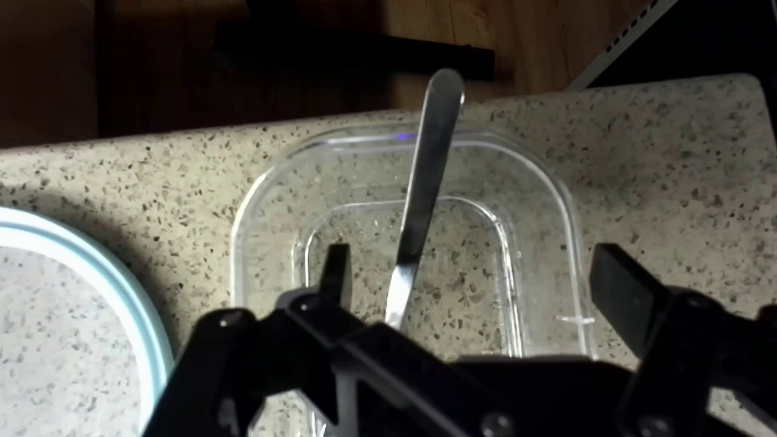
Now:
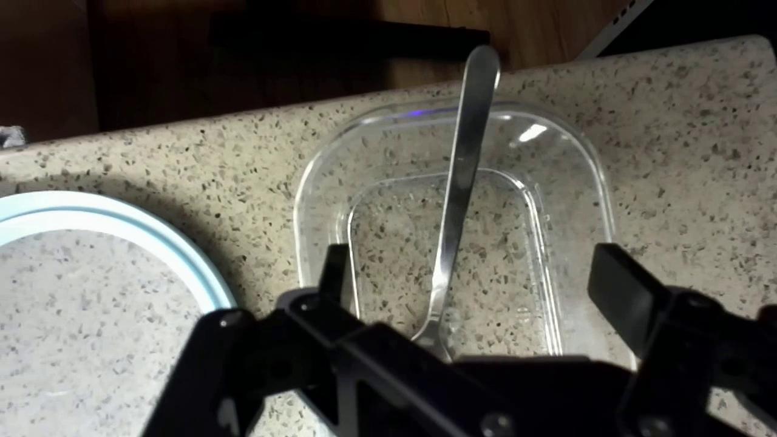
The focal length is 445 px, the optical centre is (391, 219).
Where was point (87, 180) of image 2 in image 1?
[22, 194]
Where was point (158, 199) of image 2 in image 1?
[95, 219]
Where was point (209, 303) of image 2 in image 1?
[136, 333]
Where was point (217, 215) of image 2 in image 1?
[156, 238]
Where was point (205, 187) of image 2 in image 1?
[145, 207]
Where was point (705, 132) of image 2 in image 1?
[685, 175]
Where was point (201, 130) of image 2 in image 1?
[147, 147]
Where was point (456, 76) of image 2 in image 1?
hidden
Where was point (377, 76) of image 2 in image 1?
[380, 90]
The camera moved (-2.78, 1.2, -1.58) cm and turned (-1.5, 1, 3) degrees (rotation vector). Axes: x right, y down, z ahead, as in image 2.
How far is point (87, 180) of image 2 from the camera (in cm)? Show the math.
In image 1: (22, 194)
Lens distortion: small
Corrected for the turn = (22, 194) rotated by (1.5, -1, -3) degrees = (7, 202)
Shift in x = 7 - 87 = -80 px
Pixels from centre = 7 - 391 = -384 px
Depth = (focal length × move right - pixels from centre × move ahead) / shift = (445 × (-2.78) - (-384) × (-1.58)) / (-80) = (-1237.1 - 606.72) / (-80) = -1843.82 / (-80) = 23.0 cm
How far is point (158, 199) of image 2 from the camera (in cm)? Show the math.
In image 1: (95, 219)
Lens distortion: small
Corrected for the turn = (95, 219) rotated by (1.5, -1, -3) degrees = (84, 223)
Shift in x = 84 - 158 = -74 px
Pixels from centre = 84 - 391 = -307 px
Depth = (focal length × move right - pixels from centre × move ahead) / shift = (445 × (-2.78) - (-307) × (-1.58)) / (-74) = (-1237.1 - 485.06) / (-74) = -1722.16 / (-74) = 23.3 cm
